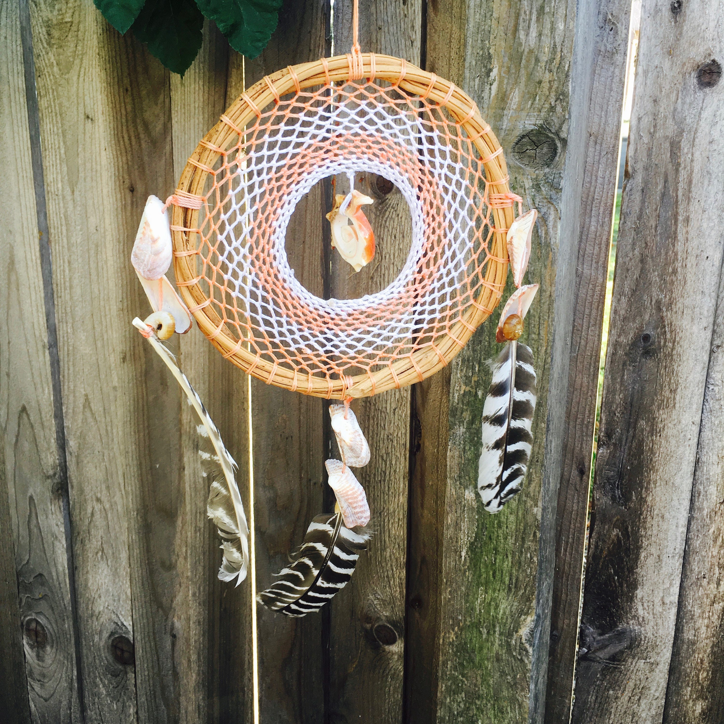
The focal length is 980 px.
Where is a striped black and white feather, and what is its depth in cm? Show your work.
Pixel: (216, 476)
Edge pixels: (142, 321), (244, 578)
Size in the image = sqrt((244 - 142)^2 + (578 - 321)^2) = 277 px
Physical size ≈ 25.2 cm
Depth = focal length * physical size / size in the image = 980 * 25.2 / 277 = 89.2 cm
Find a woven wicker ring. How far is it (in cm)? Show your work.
Pixel: (308, 154)
Edge pixels: (232, 360), (455, 87)
Size in the image = sqrt((455 - 232)^2 + (360 - 87)^2) = 353 px
Physical size ≈ 32.6 cm
Depth = focal length * physical size / size in the image = 980 * 32.6 / 353 = 90.5 cm
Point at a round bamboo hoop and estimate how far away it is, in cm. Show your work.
Pixel: (226, 140)
Edge pixels: (308, 392), (377, 56)
Size in the image = sqrt((377 - 308)^2 + (392 - 56)^2) = 343 px
Physical size ≈ 30.1 cm
Depth = focal length * physical size / size in the image = 980 * 30.1 / 343 = 86.0 cm
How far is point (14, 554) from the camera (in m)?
1.143
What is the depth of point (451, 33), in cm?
99.4
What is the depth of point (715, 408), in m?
1.032
